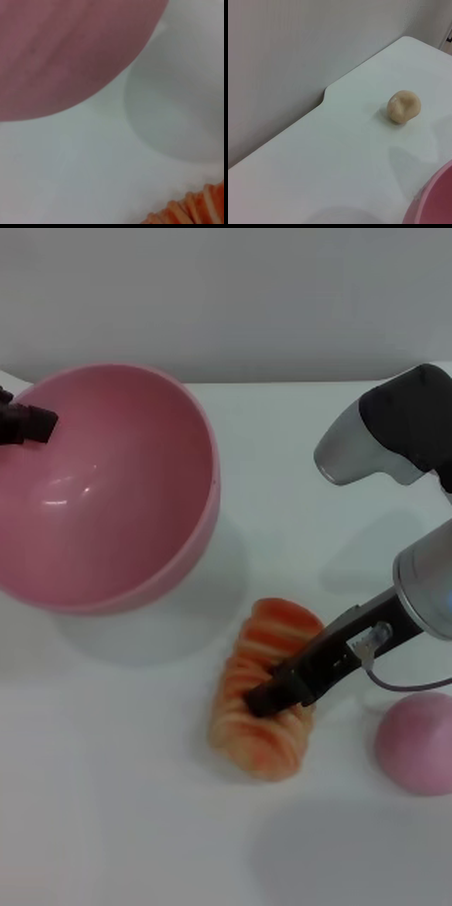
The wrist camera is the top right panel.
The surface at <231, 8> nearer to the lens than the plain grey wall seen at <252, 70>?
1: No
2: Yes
2
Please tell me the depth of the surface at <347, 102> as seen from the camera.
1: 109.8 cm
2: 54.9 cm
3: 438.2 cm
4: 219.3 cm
2
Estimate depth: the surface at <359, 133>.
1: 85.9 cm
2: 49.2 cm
2
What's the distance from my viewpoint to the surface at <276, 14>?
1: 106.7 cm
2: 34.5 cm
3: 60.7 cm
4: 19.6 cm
2
